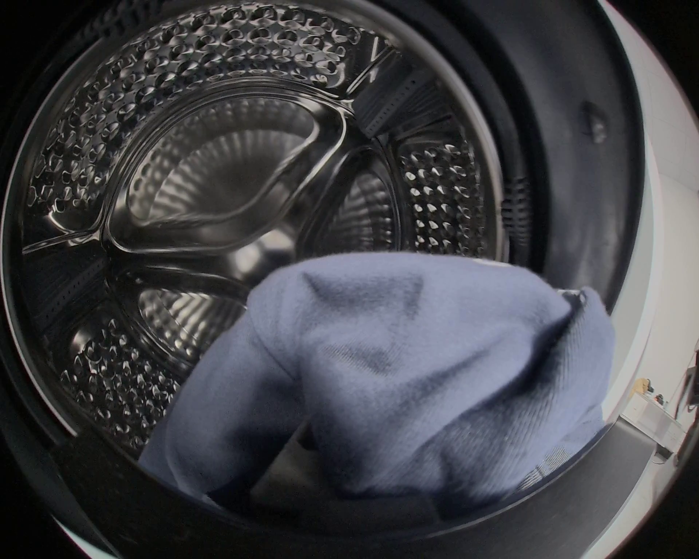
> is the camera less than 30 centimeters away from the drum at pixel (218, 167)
Yes
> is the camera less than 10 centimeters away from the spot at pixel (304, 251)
No
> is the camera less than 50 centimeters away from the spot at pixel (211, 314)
Yes
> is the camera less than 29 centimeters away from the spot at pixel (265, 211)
Yes
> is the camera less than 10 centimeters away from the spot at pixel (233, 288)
No
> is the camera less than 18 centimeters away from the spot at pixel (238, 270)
No
